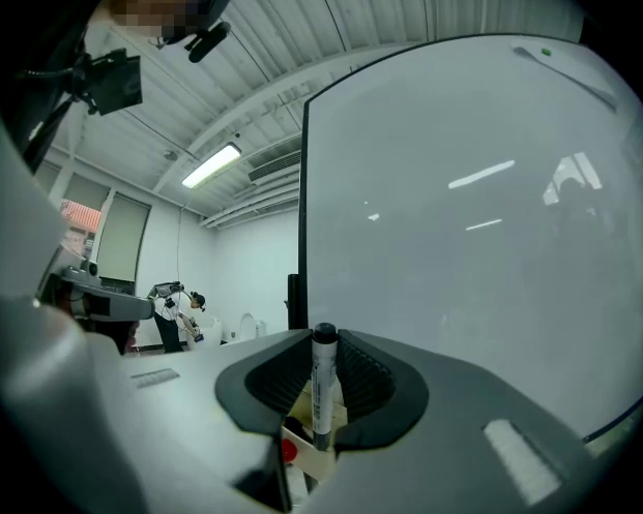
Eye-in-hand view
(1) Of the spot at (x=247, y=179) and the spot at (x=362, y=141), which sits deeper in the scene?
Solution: The spot at (x=247, y=179)
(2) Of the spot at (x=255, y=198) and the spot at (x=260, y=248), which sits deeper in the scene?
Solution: The spot at (x=260, y=248)
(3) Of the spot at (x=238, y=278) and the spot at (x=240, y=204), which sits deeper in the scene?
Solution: The spot at (x=238, y=278)
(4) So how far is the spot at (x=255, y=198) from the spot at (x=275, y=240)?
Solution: About 0.80 metres
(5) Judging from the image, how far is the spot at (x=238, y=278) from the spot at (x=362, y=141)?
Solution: About 3.30 metres
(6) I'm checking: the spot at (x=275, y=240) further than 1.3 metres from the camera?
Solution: Yep
